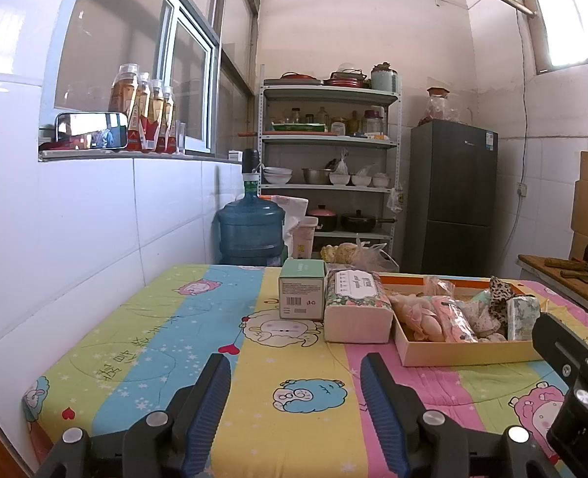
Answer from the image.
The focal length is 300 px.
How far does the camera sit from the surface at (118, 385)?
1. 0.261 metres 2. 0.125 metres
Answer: 1.
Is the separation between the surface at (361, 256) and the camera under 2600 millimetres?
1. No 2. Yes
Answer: 2.
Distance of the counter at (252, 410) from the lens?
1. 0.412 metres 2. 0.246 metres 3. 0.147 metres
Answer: 2.
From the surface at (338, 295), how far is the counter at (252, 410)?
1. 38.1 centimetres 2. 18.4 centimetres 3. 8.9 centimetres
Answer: 2.
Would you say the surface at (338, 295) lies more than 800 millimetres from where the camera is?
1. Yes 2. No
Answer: 2.
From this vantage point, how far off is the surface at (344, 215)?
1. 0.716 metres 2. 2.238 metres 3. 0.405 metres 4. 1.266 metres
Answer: 2.
